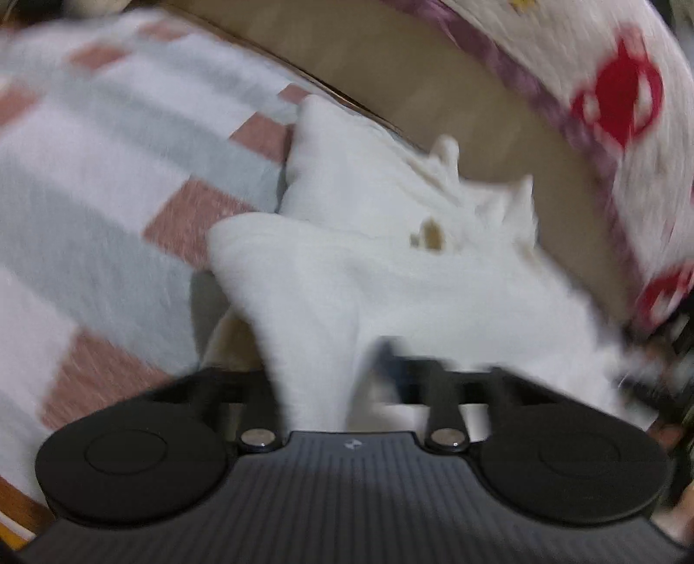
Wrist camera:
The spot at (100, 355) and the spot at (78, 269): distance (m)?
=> 0.052 metres
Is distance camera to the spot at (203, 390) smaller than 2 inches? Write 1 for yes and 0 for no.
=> 0
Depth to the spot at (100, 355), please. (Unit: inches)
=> 4.7 inches
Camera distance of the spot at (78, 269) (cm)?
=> 13.2 centimetres
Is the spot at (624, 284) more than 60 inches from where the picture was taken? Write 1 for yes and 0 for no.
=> 0
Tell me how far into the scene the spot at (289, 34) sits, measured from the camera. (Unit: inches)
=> 15.5 inches
